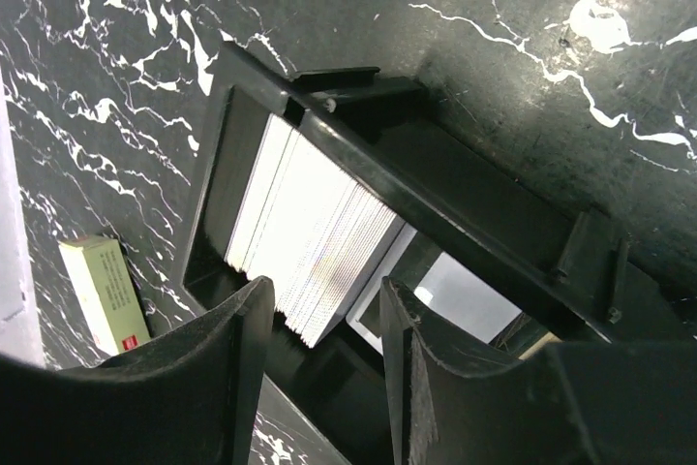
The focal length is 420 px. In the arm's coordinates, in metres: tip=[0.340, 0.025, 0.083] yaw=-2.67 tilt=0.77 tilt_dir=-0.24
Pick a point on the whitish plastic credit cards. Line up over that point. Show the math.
Whitish plastic credit cards: pixel (308, 237)
Spot straight below the gripper: (348, 270)
Gap right in the picture ≈ -0.019 m
Gap up in the picture ≈ 0.010 m
Picture right, in the arm's axes = (cos(yaw), sin(yaw)) = (cos(-2.67), sin(-2.67)) = (-0.891, -0.454)
Picture up, in the arm's axes = (-sin(yaw), cos(yaw)) = (0.454, -0.891)
Move = gap right * picture right + gap up * picture up = -0.019 * (-0.891, -0.454) + 0.010 * (0.454, -0.891) = (0.021, 0.000) m
Goal = tip + move = (0.340, 0.025) + (0.021, 0.000) = (0.361, 0.025) m
Length of the move = sqrt(0.021^2 + 0.000^2) = 0.021 m
Lined up before the move (within 0.02 m)? 0.021 >= 0.02, so no
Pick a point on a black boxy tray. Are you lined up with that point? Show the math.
Black boxy tray: pixel (211, 145)
Spot straight below the gripper: (348, 270)
Gap right in the picture ≈ -0.043 m
Gap up in the picture ≈ 0.046 m
Picture right, in the arm's axes = (cos(yaw), sin(yaw)) = (cos(-2.67), sin(-2.67)) = (-0.891, -0.454)
Picture up, in the arm's axes = (-sin(yaw), cos(yaw)) = (0.454, -0.891)
Move = gap right * picture right + gap up * picture up = -0.043 * (-0.891, -0.454) + 0.046 * (0.454, -0.891) = (0.059, -0.021) m
Goal = tip + move = (0.340, 0.025) + (0.059, -0.021) = (0.399, 0.004) m
Length of the move = sqrt(0.059^2 + (-0.021)^2) = 0.063 m
Lined up (within 0.02 m)? 0.063 >= 0.02, so no
